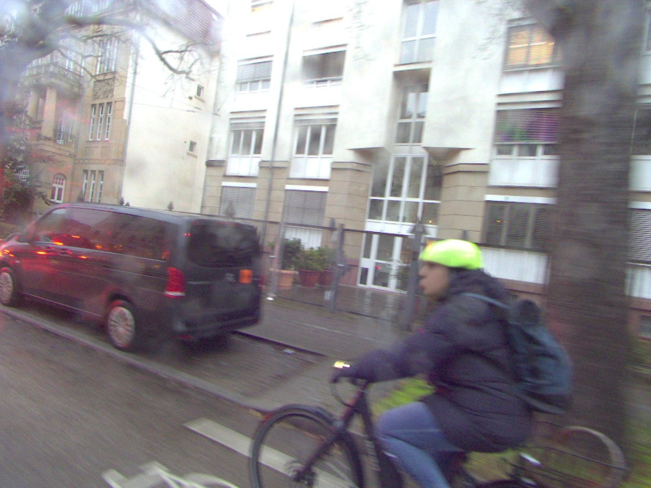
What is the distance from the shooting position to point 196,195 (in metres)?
28.7

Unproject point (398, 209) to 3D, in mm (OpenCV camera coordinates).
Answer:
(3080, -1379, 16932)

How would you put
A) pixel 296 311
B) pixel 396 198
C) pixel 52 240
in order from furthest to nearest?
pixel 396 198
pixel 296 311
pixel 52 240

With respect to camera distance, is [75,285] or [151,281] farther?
[75,285]

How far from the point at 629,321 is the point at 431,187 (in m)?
16.3

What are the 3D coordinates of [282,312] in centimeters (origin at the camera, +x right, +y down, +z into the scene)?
(-94, 146, 878)

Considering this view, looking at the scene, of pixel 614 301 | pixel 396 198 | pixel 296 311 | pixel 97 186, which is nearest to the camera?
pixel 614 301

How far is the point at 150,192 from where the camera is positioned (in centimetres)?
2579

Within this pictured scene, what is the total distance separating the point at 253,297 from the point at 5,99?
8.54m

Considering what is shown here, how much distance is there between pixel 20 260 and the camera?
6.57m

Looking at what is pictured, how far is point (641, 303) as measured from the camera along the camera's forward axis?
3.31 metres

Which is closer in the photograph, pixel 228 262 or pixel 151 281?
pixel 151 281

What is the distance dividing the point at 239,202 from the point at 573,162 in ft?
54.8

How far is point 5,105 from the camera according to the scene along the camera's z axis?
9603 millimetres

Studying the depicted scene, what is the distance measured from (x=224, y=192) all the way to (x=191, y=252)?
14.9 meters

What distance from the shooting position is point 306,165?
1733 cm

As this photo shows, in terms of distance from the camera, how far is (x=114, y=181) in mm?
23679

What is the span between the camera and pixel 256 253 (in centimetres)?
588

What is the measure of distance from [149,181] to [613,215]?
2638cm

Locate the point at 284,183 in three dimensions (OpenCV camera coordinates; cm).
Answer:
(-180, -254, 1758)

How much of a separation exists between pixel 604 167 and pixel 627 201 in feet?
1.01

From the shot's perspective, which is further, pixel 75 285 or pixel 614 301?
pixel 75 285

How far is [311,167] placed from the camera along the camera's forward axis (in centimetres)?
1722
